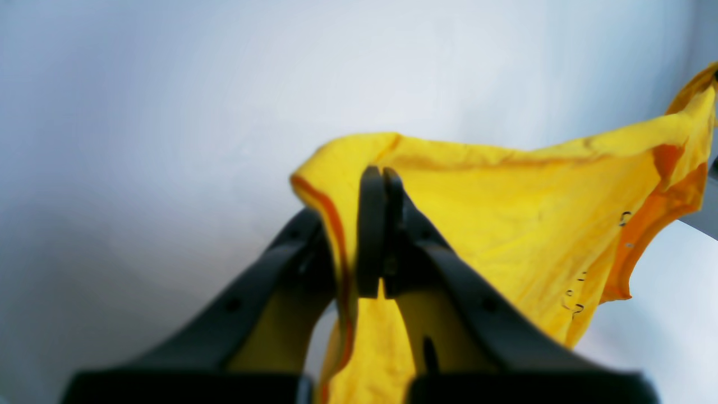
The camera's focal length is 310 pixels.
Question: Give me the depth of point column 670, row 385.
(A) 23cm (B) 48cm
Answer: (B) 48cm

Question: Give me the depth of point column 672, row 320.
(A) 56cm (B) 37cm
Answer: (A) 56cm

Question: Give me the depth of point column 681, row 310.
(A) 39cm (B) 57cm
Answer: (B) 57cm

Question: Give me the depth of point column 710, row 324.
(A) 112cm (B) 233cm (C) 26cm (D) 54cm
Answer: (D) 54cm

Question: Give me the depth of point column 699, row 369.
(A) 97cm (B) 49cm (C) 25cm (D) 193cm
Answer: (B) 49cm

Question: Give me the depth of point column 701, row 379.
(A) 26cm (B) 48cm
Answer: (B) 48cm

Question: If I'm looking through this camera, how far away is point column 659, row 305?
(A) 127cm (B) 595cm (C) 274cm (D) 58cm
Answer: (D) 58cm

